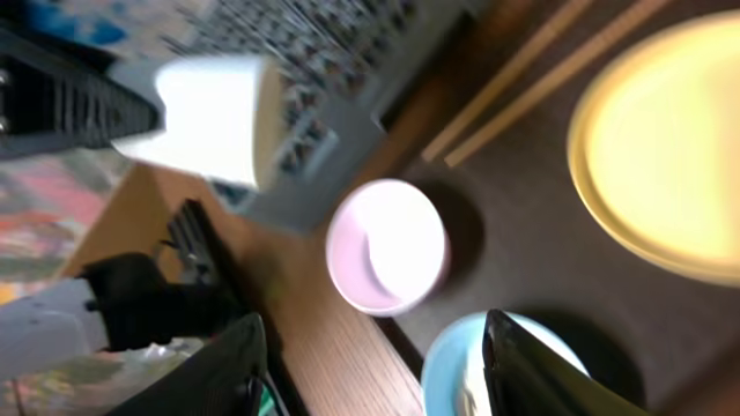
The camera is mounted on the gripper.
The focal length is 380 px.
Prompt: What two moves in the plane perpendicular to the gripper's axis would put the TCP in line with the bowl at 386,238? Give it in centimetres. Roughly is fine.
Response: Shift 2 cm to the right and 12 cm down.

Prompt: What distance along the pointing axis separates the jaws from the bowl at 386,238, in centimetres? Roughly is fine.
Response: Approx. 26 cm.

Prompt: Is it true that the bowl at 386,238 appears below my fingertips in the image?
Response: No.

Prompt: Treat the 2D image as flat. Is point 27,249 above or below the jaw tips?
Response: In the 2D image, point 27,249 is above the jaw tips.

